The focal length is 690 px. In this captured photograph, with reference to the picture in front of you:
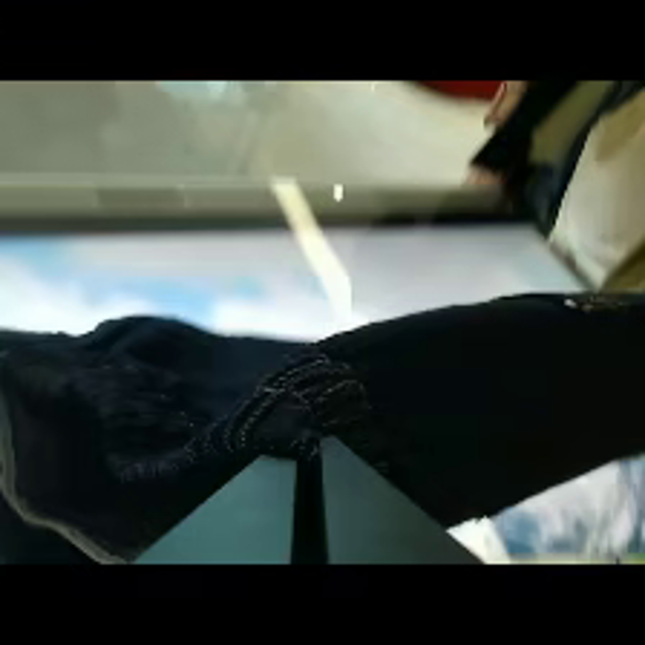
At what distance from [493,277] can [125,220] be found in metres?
0.536

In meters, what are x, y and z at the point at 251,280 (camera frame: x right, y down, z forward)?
(-0.061, -0.067, 0.869)

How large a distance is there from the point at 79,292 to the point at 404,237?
1.579ft

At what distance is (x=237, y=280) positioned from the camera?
861 mm

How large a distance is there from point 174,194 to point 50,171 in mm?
157

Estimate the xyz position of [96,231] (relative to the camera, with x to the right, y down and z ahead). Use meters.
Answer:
(-0.247, -0.124, 0.837)

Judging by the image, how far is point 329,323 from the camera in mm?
866

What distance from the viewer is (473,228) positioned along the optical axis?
1.092 m

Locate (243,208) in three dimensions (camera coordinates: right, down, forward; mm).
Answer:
(-78, -172, 948)

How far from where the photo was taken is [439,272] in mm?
997

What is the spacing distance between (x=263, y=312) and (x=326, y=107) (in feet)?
1.638

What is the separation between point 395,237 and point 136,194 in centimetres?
37.3

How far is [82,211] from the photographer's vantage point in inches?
33.41

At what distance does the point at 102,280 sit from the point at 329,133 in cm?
50.9

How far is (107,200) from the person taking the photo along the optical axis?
0.876 meters

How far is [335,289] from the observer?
2.977ft

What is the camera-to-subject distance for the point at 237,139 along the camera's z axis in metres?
1.041

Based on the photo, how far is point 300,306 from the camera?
2.849 feet
